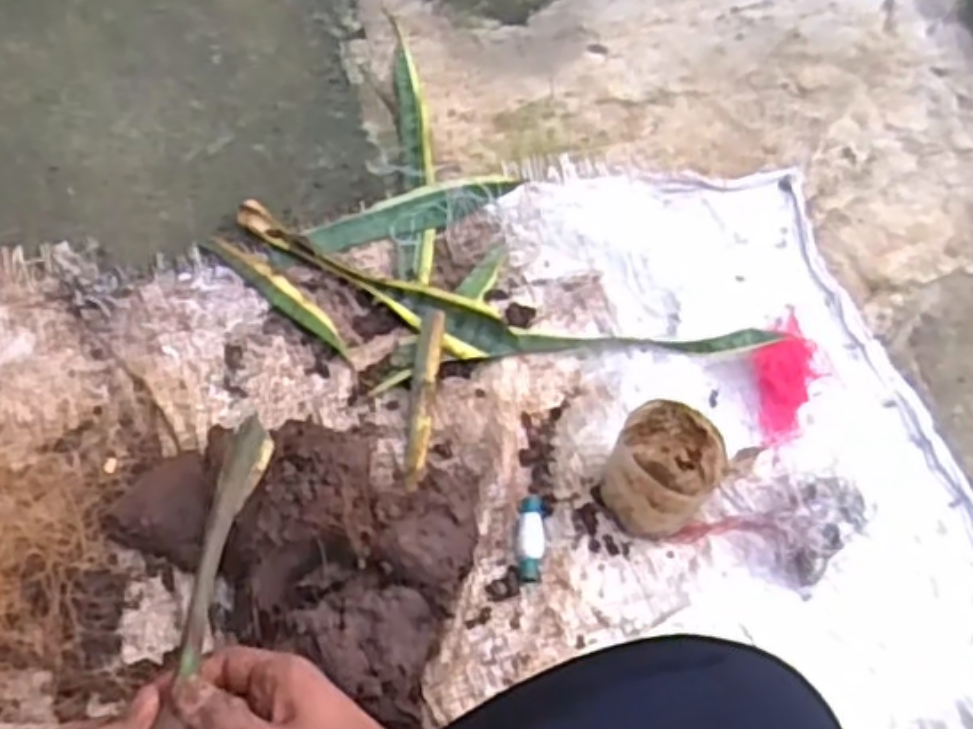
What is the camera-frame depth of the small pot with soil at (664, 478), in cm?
70.0
